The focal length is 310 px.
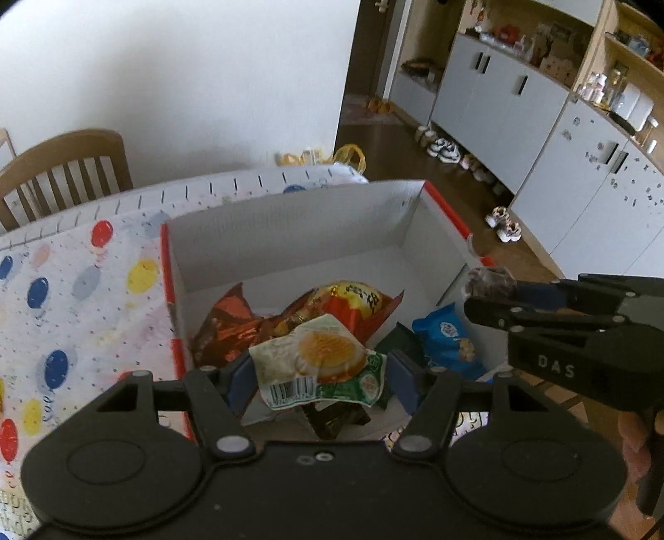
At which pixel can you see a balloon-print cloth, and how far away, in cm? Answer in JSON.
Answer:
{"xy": [83, 299], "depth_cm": 28.8}

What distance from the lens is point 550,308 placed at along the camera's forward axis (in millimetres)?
169

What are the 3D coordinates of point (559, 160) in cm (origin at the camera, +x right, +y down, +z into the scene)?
(127.3, -66.8, 123.2)

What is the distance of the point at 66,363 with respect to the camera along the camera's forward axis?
0.788 feet

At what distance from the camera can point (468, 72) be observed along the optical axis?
158.2 centimetres

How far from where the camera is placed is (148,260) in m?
0.335

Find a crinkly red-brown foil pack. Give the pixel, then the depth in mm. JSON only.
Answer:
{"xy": [224, 328], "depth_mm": 210}

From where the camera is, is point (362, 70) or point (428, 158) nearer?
point (428, 158)

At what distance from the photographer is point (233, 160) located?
1095 millimetres

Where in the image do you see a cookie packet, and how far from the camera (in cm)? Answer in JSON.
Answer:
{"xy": [320, 364], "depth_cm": 13.6}

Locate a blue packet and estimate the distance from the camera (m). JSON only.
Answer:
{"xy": [446, 337], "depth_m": 0.276}

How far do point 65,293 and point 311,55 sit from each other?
100.8 cm

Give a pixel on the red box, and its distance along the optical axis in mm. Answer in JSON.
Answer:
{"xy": [168, 266], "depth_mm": 215}

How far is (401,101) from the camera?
2.375m

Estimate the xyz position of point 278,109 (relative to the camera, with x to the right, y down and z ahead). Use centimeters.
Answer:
(-17.5, -62.9, 98.9)

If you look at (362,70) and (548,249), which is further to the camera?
(362,70)

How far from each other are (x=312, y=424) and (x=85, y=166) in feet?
2.567

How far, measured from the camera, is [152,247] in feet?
1.139

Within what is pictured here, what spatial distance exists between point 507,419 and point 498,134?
2.085 meters

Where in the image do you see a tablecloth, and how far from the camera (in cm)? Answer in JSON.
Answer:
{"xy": [62, 291], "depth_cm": 28.8}

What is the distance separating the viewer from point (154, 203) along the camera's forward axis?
39.3 cm

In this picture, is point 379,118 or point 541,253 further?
point 379,118

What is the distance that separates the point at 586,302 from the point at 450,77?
7.586 ft
